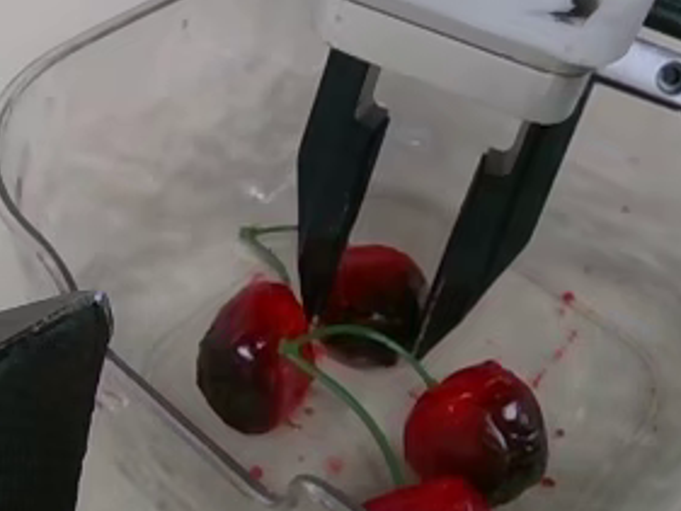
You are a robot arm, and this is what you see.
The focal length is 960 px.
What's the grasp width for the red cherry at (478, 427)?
about 30 millimeters
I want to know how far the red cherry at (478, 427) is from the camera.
about 197 millimeters
